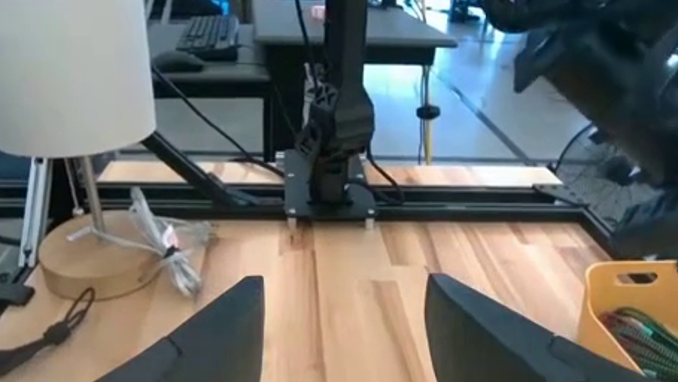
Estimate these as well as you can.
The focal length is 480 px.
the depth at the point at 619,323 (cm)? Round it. 49 centimeters
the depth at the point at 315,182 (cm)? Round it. 67 centimeters
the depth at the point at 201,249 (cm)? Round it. 59 centimeters
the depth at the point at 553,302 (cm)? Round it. 56 centimeters
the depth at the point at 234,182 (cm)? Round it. 74 centimeters
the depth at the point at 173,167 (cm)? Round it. 62 centimeters
